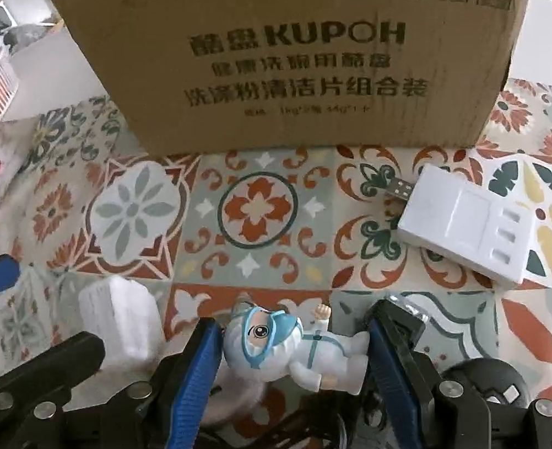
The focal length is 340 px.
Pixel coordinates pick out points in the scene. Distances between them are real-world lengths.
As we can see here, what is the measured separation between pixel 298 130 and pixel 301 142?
0.042 ft

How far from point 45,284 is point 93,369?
151mm

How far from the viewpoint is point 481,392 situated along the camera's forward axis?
0.369 feet

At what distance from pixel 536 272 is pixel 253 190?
0.600ft

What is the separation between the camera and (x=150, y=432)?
2.55 inches

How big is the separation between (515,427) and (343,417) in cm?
6.4

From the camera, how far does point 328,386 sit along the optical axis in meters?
0.100

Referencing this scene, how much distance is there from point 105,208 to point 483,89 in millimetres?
262

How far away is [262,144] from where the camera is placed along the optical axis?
0.715 feet

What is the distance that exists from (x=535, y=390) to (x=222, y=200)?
21.9 cm

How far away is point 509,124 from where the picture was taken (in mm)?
205

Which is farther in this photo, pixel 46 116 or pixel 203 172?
pixel 46 116

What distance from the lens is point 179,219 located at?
21.5cm

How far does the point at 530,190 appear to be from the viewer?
178 mm

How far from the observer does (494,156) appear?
7.66 inches

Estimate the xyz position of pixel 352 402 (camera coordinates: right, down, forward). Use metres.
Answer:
(0.028, 0.066, 0.112)

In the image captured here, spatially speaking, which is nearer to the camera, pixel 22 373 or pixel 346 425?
pixel 22 373

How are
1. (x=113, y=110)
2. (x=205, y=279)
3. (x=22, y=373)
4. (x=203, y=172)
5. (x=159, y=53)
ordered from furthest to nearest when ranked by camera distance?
(x=113, y=110), (x=203, y=172), (x=205, y=279), (x=159, y=53), (x=22, y=373)

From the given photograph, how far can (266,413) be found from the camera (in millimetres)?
151

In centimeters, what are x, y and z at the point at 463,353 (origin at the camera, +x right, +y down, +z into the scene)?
(9.5, 6.5, 14.5)

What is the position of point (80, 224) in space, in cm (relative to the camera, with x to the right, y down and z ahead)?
(-15.1, -0.1, 23.2)

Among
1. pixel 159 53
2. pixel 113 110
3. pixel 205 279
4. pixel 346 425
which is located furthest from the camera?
pixel 113 110

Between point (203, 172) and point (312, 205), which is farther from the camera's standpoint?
point (203, 172)
